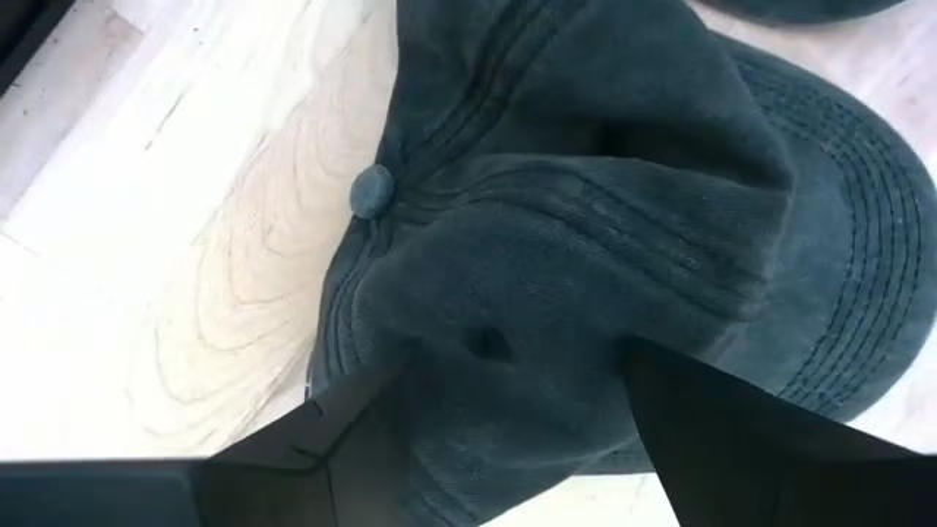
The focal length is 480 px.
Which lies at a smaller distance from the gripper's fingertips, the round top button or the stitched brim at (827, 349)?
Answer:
The round top button.
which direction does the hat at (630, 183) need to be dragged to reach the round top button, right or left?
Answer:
Left.
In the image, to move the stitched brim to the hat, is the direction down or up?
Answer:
Up.
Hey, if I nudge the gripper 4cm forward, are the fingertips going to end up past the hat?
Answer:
Yes.
